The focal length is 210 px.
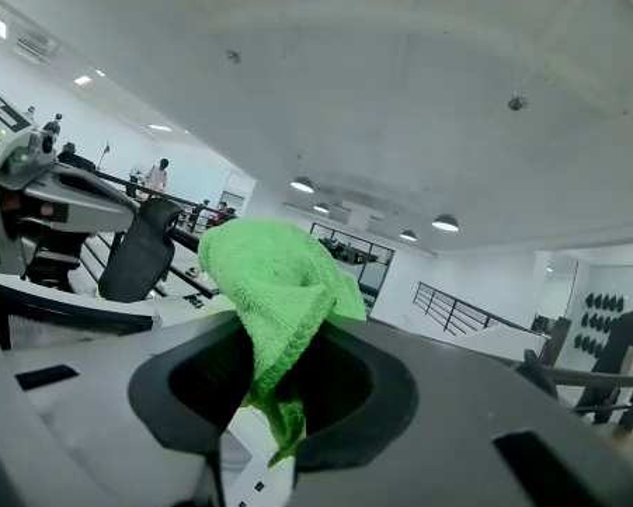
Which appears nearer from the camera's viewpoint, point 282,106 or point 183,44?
point 183,44

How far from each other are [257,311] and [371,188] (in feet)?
18.376

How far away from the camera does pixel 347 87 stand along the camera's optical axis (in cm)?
252.0

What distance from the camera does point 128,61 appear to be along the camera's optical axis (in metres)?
1.219

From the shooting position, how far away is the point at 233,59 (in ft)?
7.020

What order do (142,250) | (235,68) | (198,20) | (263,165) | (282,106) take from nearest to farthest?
(142,250) < (198,20) < (235,68) < (282,106) < (263,165)

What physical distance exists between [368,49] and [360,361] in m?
3.069

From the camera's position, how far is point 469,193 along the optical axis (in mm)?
3944

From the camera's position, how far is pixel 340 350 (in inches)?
3.30

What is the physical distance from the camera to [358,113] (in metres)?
2.975

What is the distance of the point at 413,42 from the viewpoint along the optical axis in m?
1.600

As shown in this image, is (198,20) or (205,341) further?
(198,20)

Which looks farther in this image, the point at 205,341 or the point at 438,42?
the point at 438,42

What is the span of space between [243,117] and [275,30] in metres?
1.824

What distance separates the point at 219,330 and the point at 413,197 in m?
5.643

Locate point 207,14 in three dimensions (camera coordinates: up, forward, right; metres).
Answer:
(2.960, 1.381, -1.264)

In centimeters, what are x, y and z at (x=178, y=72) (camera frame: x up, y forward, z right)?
(239.9, 180.8, -180.0)

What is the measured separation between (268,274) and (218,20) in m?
3.426

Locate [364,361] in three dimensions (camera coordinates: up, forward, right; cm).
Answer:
(-3.9, 7.6, 1.8)

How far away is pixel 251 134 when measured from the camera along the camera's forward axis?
12.308 feet

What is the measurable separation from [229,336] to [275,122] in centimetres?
440.0

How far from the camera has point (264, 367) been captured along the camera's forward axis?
0.288 feet

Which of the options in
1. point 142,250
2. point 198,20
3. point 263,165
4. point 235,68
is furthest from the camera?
point 263,165
